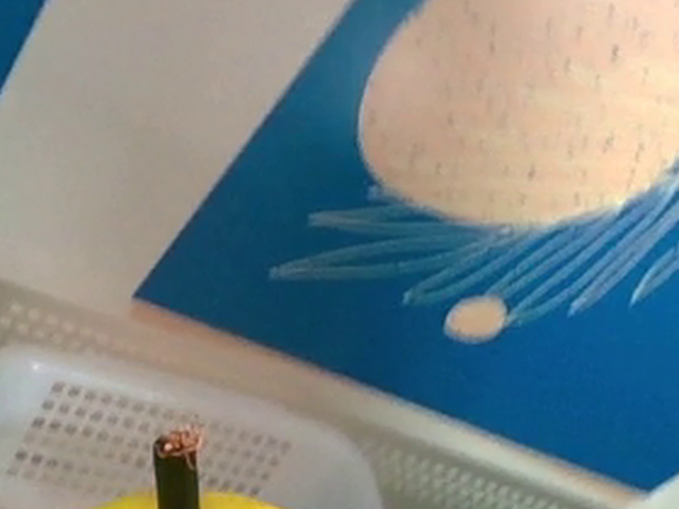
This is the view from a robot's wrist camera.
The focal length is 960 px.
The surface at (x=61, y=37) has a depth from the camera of 17 in.
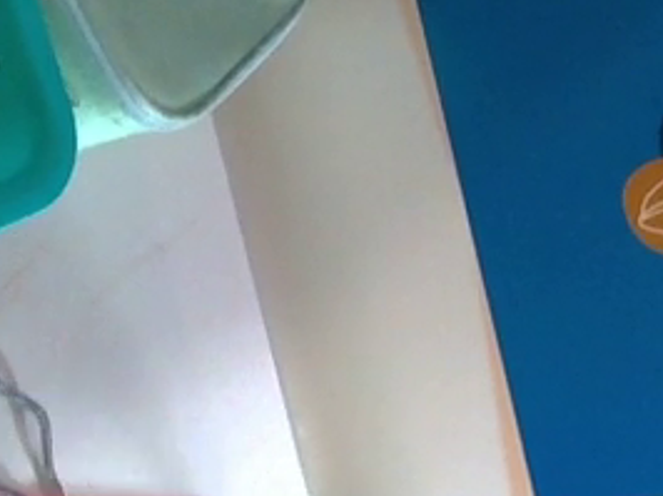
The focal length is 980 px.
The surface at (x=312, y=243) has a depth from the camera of 28 in.
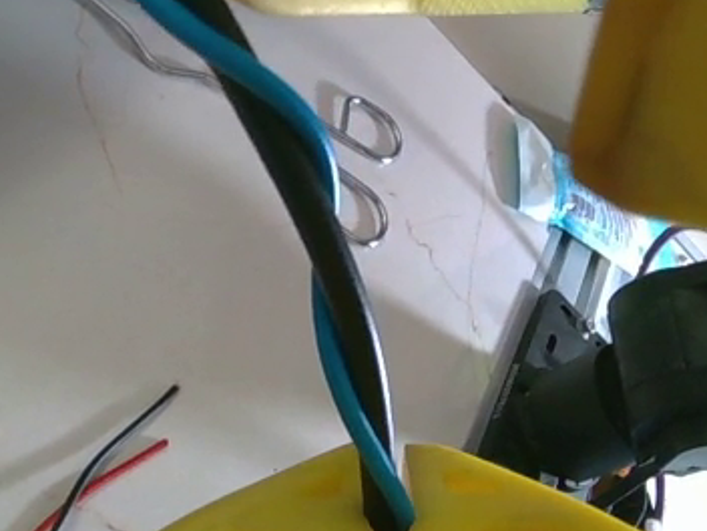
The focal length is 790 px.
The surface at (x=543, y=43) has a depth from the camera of 26 in.
